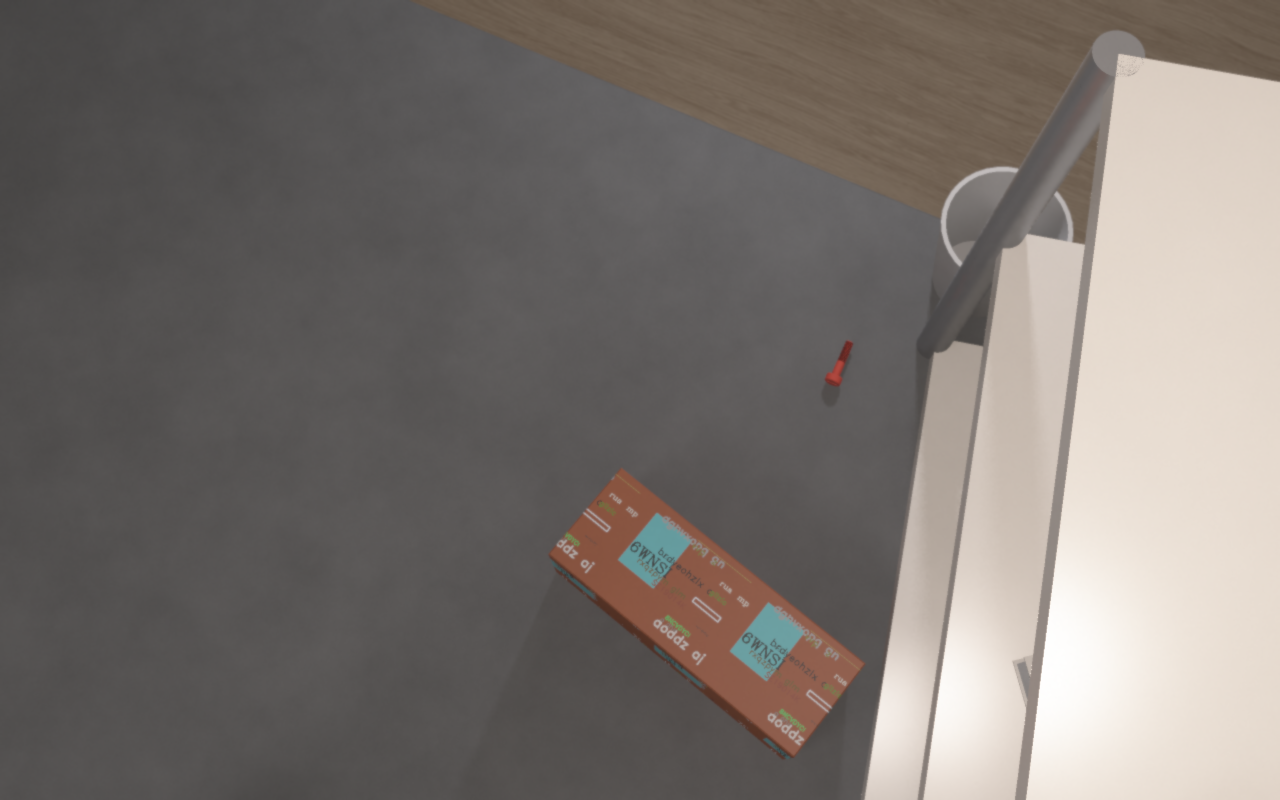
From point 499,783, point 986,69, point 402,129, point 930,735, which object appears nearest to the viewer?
point 930,735

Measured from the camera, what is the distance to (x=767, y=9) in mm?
1865

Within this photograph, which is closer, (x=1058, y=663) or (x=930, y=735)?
(x=1058, y=663)

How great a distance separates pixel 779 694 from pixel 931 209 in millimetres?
1123

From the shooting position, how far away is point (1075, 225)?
5.814 feet

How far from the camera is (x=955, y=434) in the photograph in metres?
0.890

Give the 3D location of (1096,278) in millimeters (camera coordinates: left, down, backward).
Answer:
(-180, -48, -527)

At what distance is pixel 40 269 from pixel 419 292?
10.62 inches

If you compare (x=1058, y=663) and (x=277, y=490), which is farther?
(x=277, y=490)

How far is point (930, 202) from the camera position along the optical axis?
1783mm

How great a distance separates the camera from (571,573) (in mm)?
810

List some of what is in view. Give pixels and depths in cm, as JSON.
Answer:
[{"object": "bolt", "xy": [839, 365], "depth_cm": 91.1}]

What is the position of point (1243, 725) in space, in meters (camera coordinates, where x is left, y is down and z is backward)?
(-0.217, 0.117, -0.480)

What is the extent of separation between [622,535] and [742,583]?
0.078m

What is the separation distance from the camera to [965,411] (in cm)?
89.4

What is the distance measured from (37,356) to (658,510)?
17.85 inches

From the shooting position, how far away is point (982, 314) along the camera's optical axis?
3.013 feet

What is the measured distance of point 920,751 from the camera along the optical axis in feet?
2.736
